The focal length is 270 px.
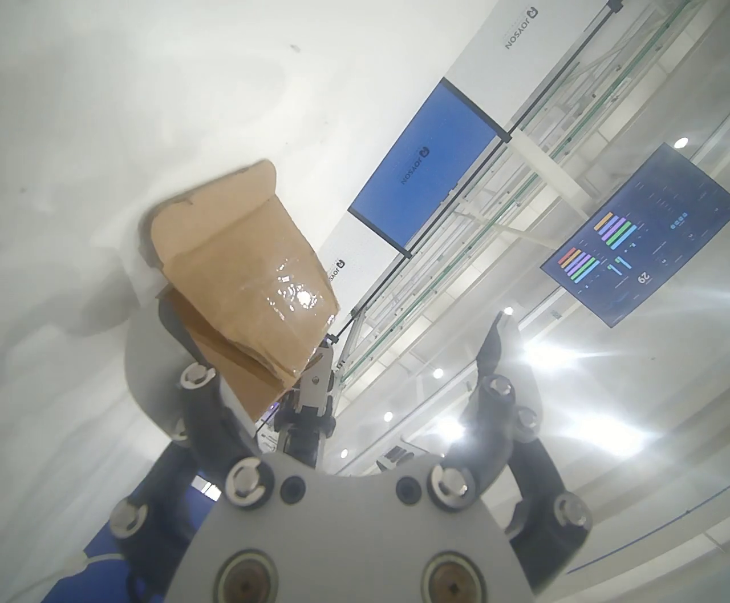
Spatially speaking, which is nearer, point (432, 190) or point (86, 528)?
point (86, 528)

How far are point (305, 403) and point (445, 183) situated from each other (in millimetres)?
3033

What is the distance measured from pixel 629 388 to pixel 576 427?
884 millimetres

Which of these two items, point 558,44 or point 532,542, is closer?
point 532,542

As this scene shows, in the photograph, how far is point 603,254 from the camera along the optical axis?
2.788m

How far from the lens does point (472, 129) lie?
2.551 meters

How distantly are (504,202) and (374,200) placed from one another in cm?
230.0

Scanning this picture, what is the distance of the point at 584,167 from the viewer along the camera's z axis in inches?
133.39

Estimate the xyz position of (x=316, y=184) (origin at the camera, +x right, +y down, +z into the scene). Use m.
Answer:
(-0.035, -0.107, 0.248)

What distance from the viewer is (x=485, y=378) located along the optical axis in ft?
0.285

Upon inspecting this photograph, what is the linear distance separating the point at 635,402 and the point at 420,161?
13.447 feet

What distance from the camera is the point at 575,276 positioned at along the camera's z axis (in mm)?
2912

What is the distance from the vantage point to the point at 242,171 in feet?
0.398

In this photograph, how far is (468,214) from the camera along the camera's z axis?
403.3 cm

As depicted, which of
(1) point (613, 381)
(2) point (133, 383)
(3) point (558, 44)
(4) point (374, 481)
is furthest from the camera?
(1) point (613, 381)

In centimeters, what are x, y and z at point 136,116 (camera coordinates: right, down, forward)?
(-5.5, -4.7, 6.5)

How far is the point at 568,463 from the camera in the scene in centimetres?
382.4

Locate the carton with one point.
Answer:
(239, 278)
